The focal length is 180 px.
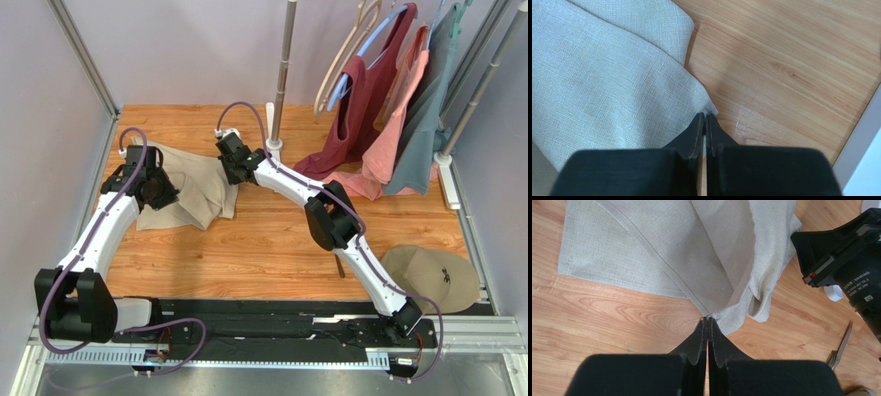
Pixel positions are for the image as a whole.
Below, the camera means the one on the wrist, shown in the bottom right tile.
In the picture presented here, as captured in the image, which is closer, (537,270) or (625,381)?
(625,381)

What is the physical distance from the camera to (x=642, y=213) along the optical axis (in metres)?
0.21

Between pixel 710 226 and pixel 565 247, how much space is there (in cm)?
17.2

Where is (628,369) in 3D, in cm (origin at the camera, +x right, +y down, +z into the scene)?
(-1.4, 1.2, 3.1)

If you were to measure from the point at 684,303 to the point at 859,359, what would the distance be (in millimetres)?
533

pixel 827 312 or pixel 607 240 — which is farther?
pixel 827 312

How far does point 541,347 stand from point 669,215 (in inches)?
9.27

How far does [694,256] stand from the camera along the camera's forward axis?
0.25 metres

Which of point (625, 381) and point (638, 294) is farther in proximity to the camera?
point (638, 294)

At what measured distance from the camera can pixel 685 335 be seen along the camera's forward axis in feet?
0.94

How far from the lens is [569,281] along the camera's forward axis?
21.2cm

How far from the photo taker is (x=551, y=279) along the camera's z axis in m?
0.21

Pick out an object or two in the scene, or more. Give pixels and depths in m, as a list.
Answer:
- dark fork (833,357): 0.435 m
- napkin (695,253): 0.249 m

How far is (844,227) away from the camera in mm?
198

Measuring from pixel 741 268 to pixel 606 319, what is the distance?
194mm

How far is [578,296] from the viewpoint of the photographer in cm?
22.0

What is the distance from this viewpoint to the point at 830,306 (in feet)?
1.24

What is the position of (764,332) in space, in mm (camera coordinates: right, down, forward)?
(107, 62, 340)
